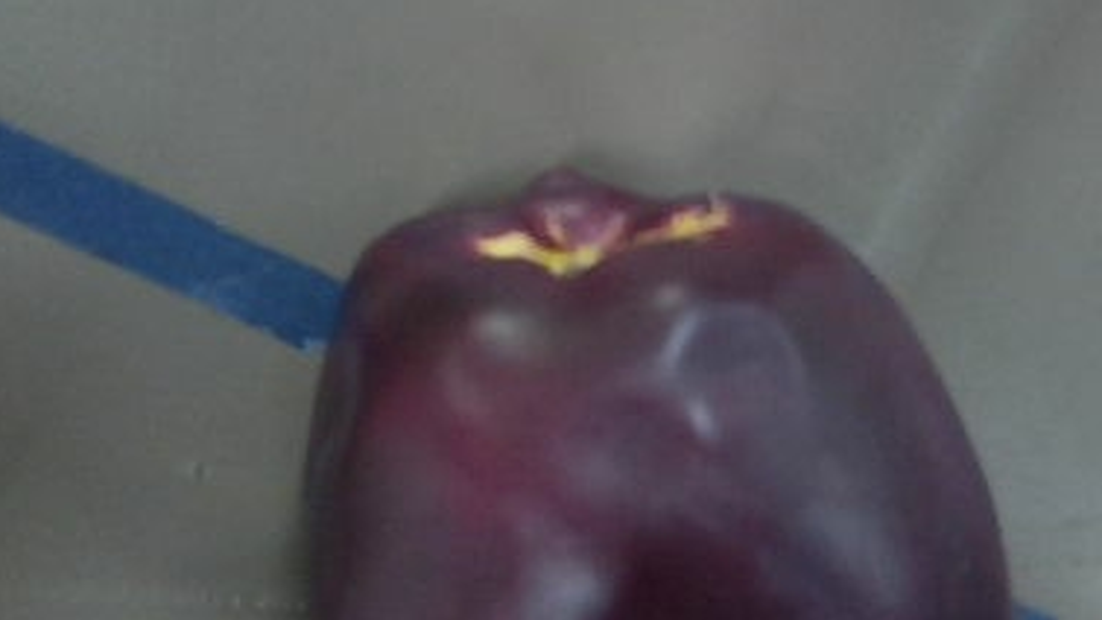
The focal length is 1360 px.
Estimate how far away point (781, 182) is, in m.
0.18
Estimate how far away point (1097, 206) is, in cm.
19.0
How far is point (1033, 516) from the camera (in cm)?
19.8
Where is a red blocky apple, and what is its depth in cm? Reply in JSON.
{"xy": [665, 615], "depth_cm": 14.8}
